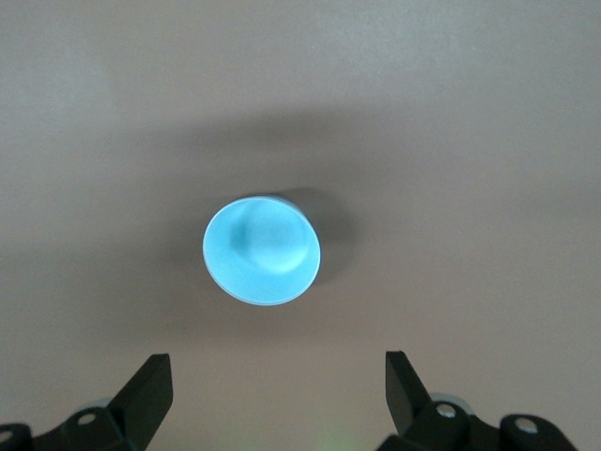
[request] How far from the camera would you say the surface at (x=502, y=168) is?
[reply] Approx. 14.1 in
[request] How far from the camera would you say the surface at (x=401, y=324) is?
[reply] Approx. 17.3 in
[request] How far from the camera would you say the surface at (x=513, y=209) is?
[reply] Approx. 14.7 in
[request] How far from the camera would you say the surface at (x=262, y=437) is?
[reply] Approx. 21.2 in
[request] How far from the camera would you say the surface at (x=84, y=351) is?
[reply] Approx. 20.2 in
